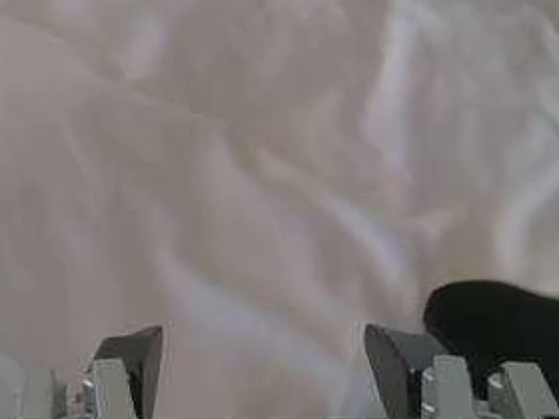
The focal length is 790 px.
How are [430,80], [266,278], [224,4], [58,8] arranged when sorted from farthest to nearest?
[430,80] → [224,4] → [58,8] → [266,278]

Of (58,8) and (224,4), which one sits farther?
(224,4)

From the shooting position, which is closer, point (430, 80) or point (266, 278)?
point (266, 278)

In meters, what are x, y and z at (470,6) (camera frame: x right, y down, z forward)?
(0.217, -0.234, 0.910)

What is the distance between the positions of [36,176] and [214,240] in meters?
0.08

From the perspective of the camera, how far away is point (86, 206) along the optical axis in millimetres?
292

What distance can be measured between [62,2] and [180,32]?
78 mm

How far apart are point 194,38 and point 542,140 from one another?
29.9 centimetres

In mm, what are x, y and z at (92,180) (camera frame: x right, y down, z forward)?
(-74, -12, 305)

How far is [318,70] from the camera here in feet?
1.84

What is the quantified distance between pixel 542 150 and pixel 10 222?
0.46 metres

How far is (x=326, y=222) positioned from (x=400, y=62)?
0.29m

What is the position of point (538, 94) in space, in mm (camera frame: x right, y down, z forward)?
(230, -104, 716)

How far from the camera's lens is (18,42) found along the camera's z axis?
351 mm

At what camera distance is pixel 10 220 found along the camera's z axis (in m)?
0.26

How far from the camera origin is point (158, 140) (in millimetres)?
357

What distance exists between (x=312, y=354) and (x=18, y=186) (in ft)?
0.42

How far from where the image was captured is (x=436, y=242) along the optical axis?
43.9cm

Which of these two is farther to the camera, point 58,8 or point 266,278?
point 58,8

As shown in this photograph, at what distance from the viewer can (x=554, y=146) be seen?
2.046 feet

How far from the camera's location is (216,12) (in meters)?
0.53

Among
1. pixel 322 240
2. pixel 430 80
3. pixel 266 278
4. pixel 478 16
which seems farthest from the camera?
pixel 478 16

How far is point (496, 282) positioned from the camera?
36.9 centimetres
